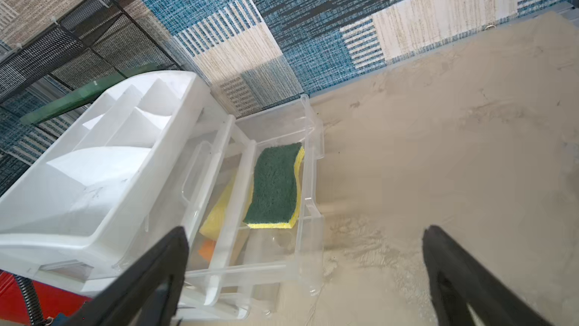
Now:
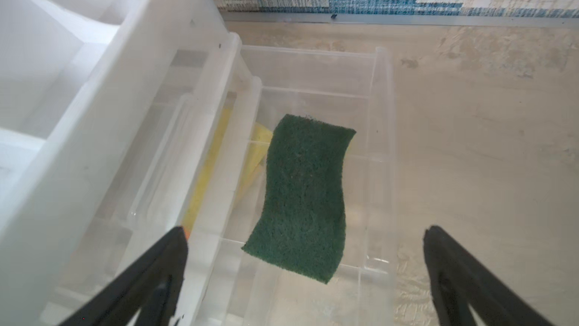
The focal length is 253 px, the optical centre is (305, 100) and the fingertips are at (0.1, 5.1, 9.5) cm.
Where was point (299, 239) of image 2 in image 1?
[272, 204]
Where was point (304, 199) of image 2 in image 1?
[273, 184]
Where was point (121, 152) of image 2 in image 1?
[171, 165]
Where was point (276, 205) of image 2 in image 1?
[259, 192]
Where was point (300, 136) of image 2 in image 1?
[271, 156]
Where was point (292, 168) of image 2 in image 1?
[267, 172]
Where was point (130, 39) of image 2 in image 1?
[175, 118]
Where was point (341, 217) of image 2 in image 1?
[293, 186]
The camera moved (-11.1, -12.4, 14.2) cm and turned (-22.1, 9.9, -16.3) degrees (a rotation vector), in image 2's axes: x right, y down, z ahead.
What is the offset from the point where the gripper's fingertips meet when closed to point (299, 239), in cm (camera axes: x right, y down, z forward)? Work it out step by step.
Same point in image 1: (272, 204)
Lens distortion: small
Corrected for the turn = (272, 204) rotated by (22.1, -9.9, 16.3) degrees = (216, 85)
Disparity in y = 85 - 239 = -154 px
Pixels from centre = 85 - 100 = -15 px
Depth = (focal length * move down - pixels from centre * move ahead) / disparity = (253 * (-12.4) - (-15) * 14.2) / (-154) = (-3137.2 - (-213)) / (-154) = -2924.2 / (-154) = 19.0 cm
Right of the camera ≈ -0.4 cm
Down from the camera ≈ 9.7 cm
From the fingertips = (right, down, depth) - fingertips = (-0.4, 9.7, 19.0) - (0.1, 5.1, 9.5) = (-0.5, 4.6, 9.5) cm
Between the fingers? no
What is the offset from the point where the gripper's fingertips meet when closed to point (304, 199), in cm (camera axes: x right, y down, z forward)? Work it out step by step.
Same point in image 1: (273, 184)
Lens distortion: small
Corrected for the turn = (273, 184) rotated by (22.1, -9.9, 16.3) degrees = (221, 67)
Disparity in y = 67 - 199 = -132 px
Pixels from centre = 67 - 100 = -33 px
Depth = (focal length * move down - pixels from centre * move ahead) / disparity = (253 * (-12.4) - (-33) * 14.2) / (-132) = (-3137.2 - (-468.6)) / (-132) = -2668.6 / (-132) = 20.2 cm
Right of the camera ≈ -0.1 cm
Down from the camera ≈ 7.4 cm
From the fingertips = (right, down, depth) - fingertips = (-0.1, 7.4, 20.2) - (0.1, 5.1, 9.5) = (-0.2, 2.3, 10.7) cm
Between the fingers? no
